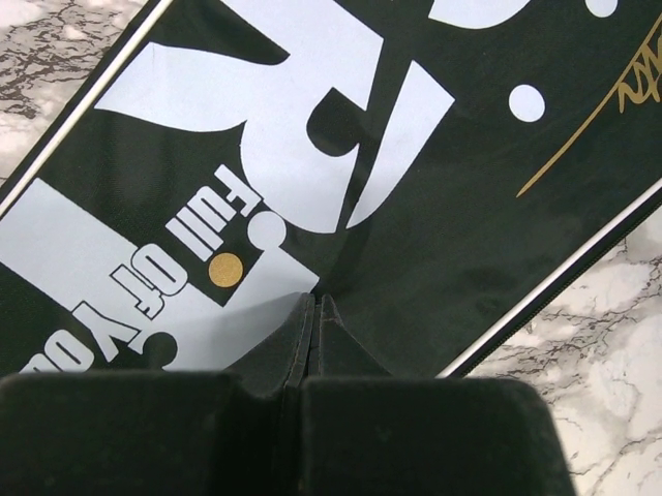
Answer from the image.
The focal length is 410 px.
From the look of it, the surface at 318,47 is 6.0 in from the camera.
The surface at 5,214 lies at roughly 5.4 in from the camera.
The range offset of the surface at 478,175 beyond the surface at 515,420 is 5.3 in.
The camera sees the surface at 286,153 at a depth of 5.9 in.
The surface at 628,226 appears at a camera distance of 7.2 in.
